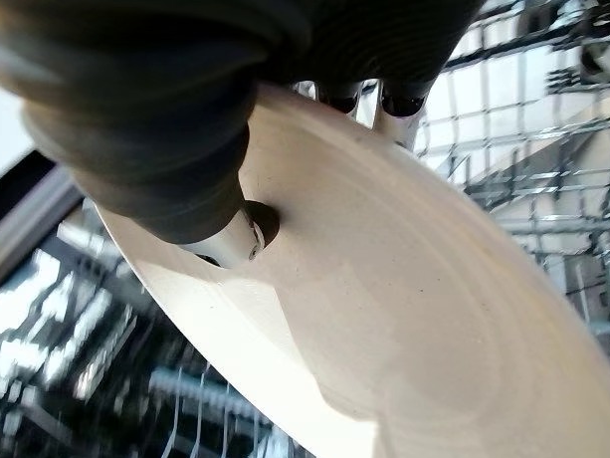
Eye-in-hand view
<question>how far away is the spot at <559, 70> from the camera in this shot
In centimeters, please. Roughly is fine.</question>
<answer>20 cm</answer>
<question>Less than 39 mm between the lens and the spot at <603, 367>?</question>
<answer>no</answer>
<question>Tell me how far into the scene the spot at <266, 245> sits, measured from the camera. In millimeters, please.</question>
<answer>124 mm</answer>
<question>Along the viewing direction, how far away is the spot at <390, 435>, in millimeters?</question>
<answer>152 mm</answer>
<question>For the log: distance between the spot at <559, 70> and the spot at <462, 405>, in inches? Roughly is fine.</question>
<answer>8 in</answer>
